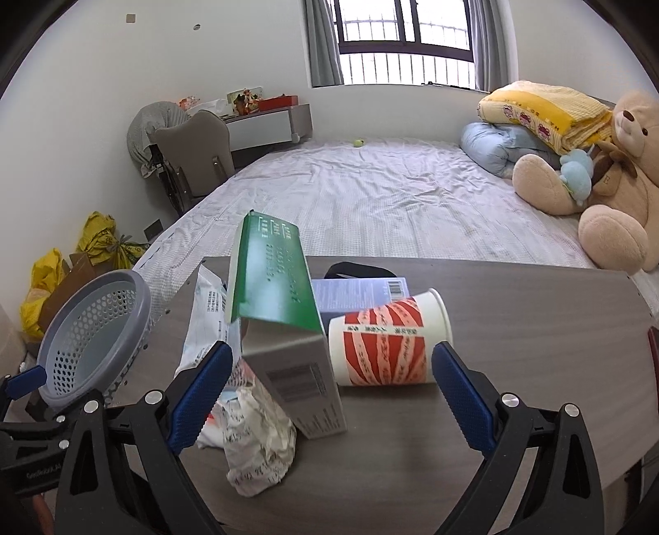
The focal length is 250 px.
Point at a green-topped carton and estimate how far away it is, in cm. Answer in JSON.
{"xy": [284, 329], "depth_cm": 8.3}
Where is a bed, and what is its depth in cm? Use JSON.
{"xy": [391, 206], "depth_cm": 63.7}
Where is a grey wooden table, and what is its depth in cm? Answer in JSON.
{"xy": [536, 329], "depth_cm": 20.1}
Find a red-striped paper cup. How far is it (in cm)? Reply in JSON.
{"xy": [387, 342], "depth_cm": 15.4}
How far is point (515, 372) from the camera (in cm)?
17.4
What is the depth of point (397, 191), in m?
0.721
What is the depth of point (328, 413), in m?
0.129
